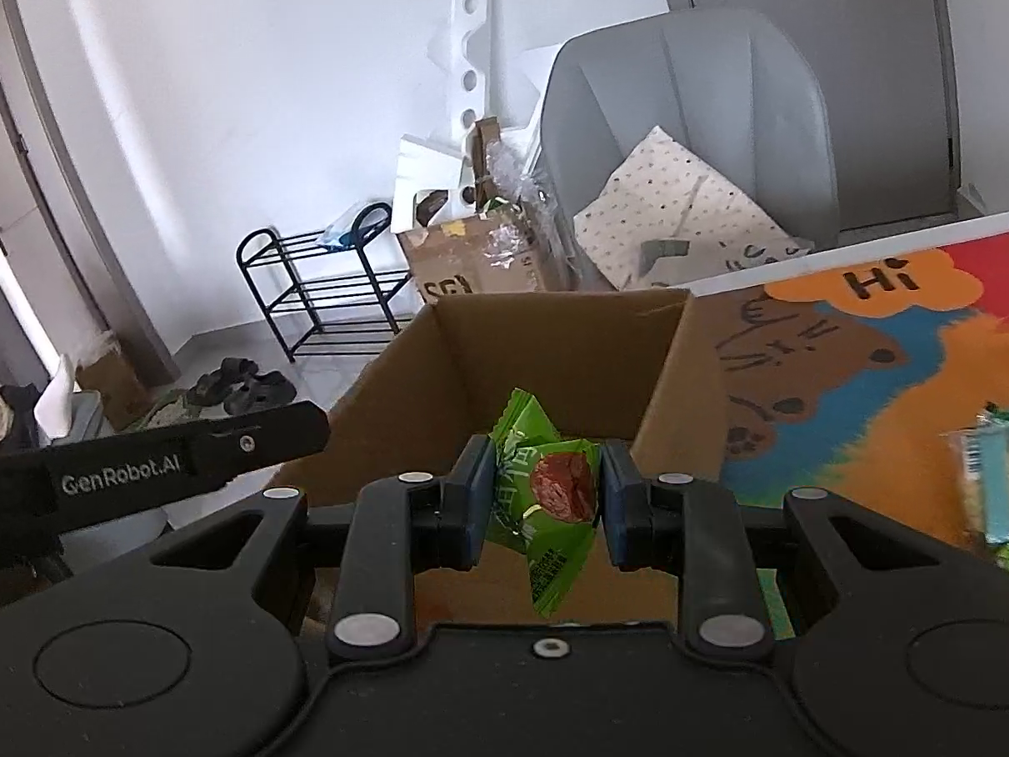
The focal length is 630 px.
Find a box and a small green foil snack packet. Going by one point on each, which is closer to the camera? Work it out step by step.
Box: pixel (484, 253), depth ≈ 178.4 cm
Small green foil snack packet: pixel (544, 506), depth ≈ 11.9 cm
Comparison: 11.9 < 178.4
Answer: small green foil snack packet
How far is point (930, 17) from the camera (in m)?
1.517
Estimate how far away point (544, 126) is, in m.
0.993
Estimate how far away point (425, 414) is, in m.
0.343
